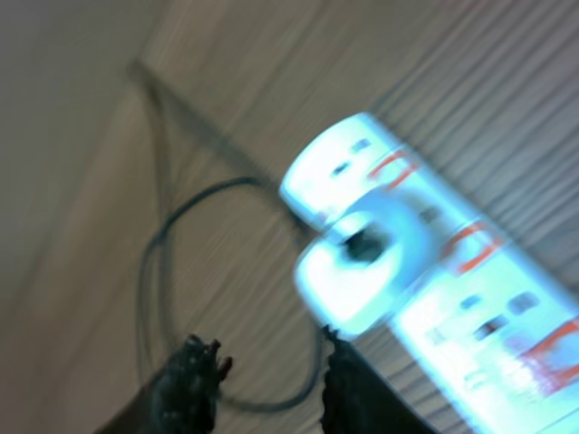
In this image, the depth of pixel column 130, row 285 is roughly 0.39 m.
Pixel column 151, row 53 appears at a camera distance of 0.39 m.
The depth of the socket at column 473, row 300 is 0.18 m.
